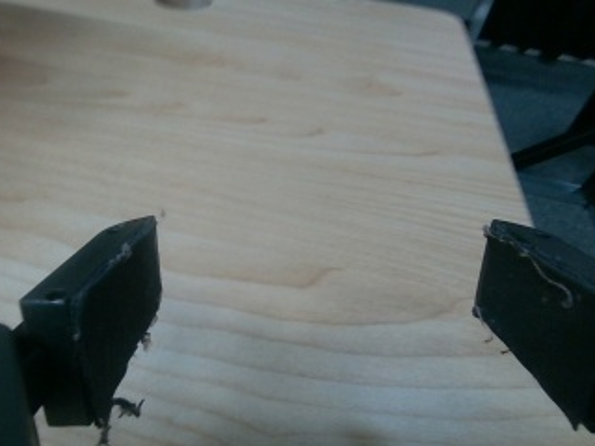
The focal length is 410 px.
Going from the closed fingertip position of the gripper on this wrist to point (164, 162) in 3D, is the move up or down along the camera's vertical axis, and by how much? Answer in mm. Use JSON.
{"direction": "up", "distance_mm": 36}

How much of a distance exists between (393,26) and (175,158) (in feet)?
0.856

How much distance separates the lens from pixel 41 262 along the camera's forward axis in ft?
0.486

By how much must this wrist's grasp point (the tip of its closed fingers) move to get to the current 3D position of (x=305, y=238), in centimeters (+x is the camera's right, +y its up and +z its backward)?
(0.0, 0.0, -6.2)

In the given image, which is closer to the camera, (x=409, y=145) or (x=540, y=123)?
(x=409, y=145)

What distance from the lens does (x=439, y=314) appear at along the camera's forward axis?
0.516 ft

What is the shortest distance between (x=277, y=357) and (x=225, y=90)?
0.178m

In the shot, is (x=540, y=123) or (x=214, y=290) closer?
(x=214, y=290)

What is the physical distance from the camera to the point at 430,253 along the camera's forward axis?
0.179 meters

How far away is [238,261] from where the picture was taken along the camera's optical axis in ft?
0.530

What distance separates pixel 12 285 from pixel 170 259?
56 millimetres

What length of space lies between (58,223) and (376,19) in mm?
327

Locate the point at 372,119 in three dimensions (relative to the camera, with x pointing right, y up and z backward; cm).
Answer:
(4.6, 6.3, -24.9)

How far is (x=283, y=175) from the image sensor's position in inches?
7.97

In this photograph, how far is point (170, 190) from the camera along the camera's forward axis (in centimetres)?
18.4

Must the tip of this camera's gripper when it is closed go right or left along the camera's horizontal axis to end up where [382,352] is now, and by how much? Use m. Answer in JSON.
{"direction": "right", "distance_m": 0.026}

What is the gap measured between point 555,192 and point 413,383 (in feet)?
3.911

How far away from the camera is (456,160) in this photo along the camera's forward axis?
0.231m

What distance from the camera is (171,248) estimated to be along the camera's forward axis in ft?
0.529

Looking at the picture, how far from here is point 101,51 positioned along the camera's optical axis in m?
0.268

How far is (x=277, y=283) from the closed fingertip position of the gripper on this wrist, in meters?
0.049

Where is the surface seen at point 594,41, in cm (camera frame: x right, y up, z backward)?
(110.0, 67.4, -154.5)

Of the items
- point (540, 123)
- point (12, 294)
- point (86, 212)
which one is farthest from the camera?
point (540, 123)

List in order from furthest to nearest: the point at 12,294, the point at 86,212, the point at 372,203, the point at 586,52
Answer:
the point at 586,52
the point at 372,203
the point at 86,212
the point at 12,294

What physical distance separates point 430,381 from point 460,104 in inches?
8.02

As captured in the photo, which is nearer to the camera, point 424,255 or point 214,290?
point 214,290

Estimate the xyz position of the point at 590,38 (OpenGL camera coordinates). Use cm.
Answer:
(107.7, 68.3, -153.2)
